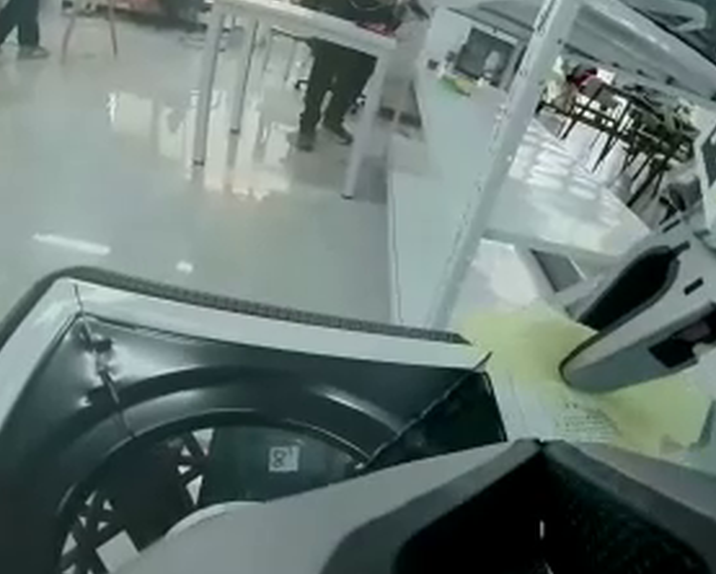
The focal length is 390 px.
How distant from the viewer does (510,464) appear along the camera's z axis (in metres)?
0.089

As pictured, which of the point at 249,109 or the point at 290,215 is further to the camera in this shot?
the point at 249,109

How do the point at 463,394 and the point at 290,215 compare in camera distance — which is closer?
the point at 463,394

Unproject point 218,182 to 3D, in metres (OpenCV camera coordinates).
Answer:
(-0.656, -0.459, 1.868)

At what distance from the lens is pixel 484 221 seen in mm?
576

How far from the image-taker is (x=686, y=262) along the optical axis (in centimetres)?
14.3

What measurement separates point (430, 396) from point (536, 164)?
3.397 feet

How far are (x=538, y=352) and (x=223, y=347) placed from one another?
16.5 centimetres

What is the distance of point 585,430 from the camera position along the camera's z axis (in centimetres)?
17.9

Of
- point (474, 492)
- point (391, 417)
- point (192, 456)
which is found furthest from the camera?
point (391, 417)

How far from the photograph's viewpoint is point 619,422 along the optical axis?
7.31 inches

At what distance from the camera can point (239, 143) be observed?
2225 millimetres

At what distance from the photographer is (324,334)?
220mm

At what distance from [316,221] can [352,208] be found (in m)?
0.220

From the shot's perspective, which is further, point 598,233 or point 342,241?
point 342,241

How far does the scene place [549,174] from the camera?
97.8 cm

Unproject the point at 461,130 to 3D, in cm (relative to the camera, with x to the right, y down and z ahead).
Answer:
(28.6, -47.4, 109.9)

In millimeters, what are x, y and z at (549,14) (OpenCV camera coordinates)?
(218, -361, 394)

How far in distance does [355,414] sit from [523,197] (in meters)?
0.748

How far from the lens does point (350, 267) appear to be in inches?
60.31

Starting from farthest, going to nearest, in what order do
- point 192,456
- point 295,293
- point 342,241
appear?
point 342,241 → point 295,293 → point 192,456

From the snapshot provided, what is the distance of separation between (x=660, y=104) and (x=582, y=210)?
2745 millimetres

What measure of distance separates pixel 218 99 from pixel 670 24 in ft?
9.390
